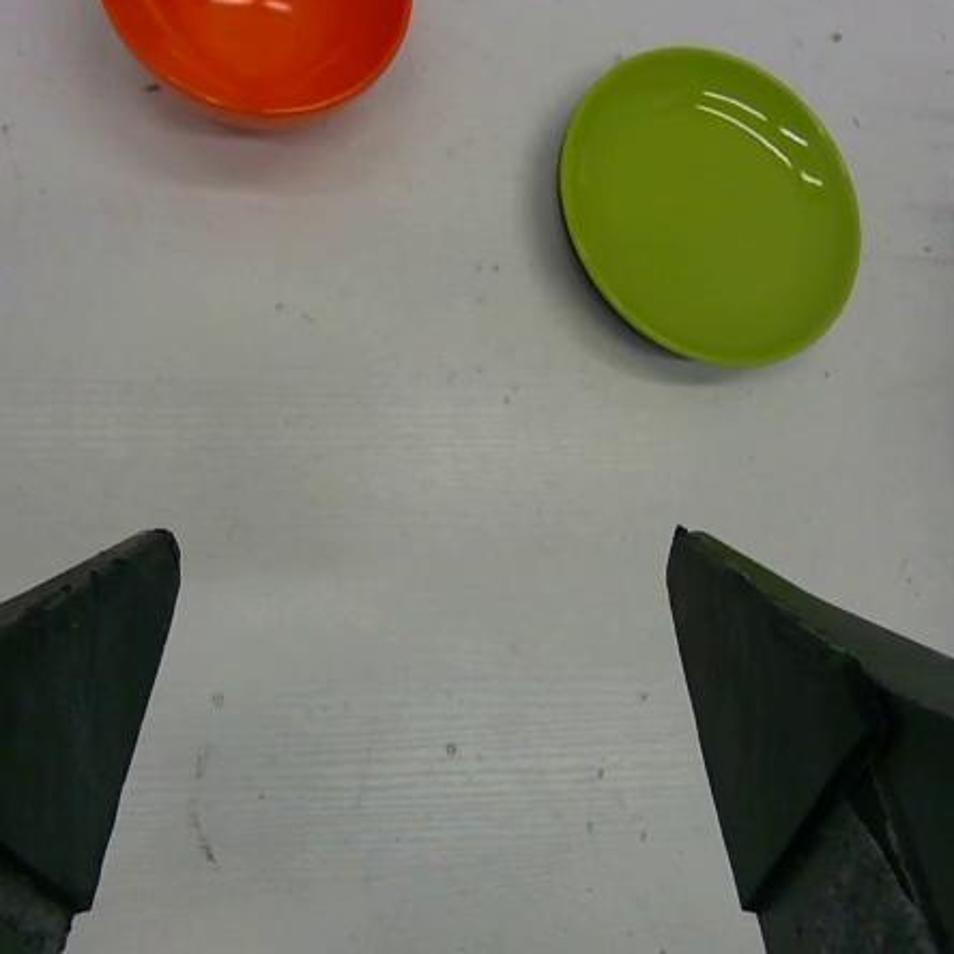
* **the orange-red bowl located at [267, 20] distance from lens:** 334 mm
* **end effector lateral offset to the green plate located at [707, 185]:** right 125 mm
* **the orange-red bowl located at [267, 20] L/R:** left
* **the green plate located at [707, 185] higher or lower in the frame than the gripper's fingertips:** higher
